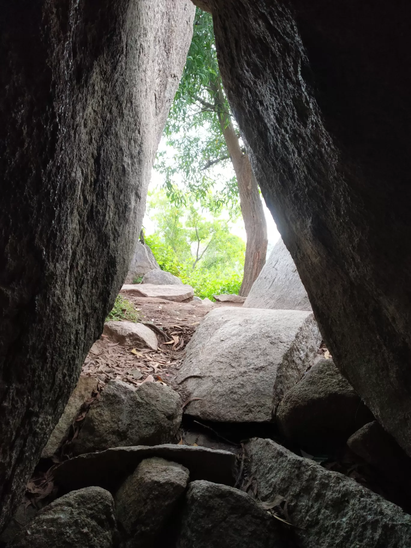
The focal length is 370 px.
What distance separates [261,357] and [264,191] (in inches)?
57.5

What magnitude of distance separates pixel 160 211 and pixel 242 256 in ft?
22.5

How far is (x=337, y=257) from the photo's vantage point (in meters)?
1.93

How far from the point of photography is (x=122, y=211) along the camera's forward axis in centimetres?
247

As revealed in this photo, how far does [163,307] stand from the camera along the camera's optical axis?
5.79 metres

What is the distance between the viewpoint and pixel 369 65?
4.49 ft

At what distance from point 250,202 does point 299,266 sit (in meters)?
7.80

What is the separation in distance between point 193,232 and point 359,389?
998 inches

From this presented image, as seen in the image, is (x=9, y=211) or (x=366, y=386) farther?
(x=366, y=386)

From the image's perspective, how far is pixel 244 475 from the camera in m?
2.25

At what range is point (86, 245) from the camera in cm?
196

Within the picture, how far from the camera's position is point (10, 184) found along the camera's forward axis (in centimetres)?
133

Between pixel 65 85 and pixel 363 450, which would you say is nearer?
pixel 65 85

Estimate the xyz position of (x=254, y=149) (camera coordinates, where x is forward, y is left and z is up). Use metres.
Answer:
(2.55, -0.34, 0.86)

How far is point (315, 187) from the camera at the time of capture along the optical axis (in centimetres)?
191

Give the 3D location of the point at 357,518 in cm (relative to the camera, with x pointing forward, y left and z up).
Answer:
(160, -66, -106)

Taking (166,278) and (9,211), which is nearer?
(9,211)

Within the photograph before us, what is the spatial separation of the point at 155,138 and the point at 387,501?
3150 millimetres

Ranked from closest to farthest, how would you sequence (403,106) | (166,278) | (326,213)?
(403,106) < (326,213) < (166,278)

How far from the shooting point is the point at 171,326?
4.92 metres

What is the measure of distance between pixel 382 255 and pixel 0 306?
151 cm

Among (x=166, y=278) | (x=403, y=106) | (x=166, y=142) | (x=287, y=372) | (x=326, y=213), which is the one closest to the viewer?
(x=403, y=106)

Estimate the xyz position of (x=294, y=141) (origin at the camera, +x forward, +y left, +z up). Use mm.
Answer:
(1962, -472, 703)
